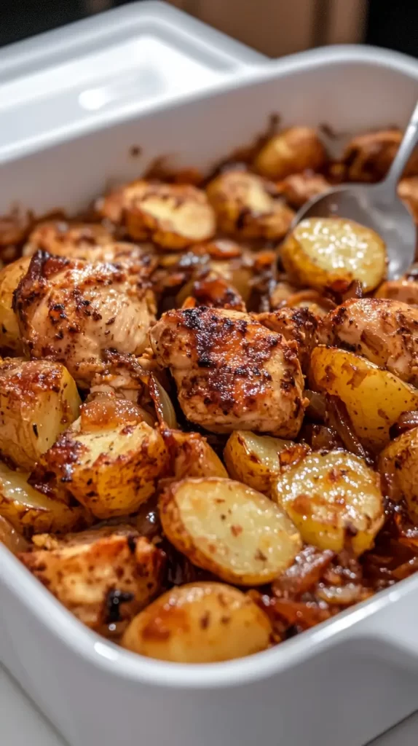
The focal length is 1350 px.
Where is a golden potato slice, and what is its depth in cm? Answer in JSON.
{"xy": [199, 626], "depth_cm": 42.7}
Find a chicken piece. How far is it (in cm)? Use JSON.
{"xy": [231, 371], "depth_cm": 50.7}
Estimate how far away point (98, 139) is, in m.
0.67
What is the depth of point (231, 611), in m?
0.43
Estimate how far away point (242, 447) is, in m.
0.50
